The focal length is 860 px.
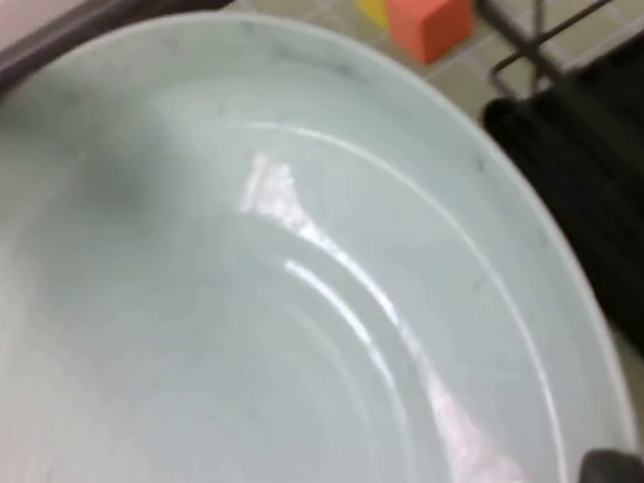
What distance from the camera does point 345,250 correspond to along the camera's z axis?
0.17m

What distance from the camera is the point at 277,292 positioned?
0.592ft

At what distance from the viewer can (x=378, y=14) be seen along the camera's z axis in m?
0.53

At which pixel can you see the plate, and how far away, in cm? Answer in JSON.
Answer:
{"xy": [221, 379], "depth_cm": 18.1}

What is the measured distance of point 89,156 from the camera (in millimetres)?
194

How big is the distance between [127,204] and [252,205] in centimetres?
3.1

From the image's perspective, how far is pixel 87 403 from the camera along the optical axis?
0.634 feet

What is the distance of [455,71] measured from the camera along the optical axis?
1.654 feet

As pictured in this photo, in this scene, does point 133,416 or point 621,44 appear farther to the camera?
point 621,44

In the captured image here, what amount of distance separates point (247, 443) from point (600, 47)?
15.11 inches

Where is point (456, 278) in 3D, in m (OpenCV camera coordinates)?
(0.025, 0.007, 0.158)

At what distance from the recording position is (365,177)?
16.7cm

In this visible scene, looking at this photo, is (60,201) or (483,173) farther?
(60,201)

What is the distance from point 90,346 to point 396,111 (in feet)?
0.30

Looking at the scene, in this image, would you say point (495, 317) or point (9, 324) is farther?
point (9, 324)

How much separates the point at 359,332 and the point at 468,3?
369 mm

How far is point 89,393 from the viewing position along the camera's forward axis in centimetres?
19.3

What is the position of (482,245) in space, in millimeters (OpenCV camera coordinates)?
(28, 1, 153)
